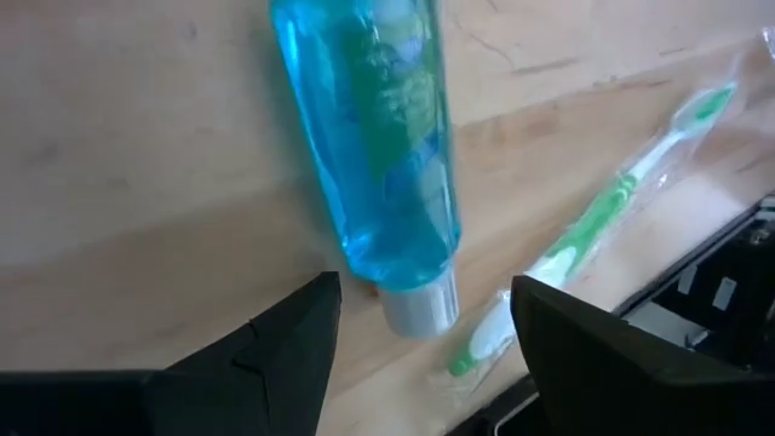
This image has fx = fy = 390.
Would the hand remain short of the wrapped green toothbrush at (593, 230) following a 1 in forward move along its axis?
Yes.
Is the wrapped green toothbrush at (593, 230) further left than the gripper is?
No.
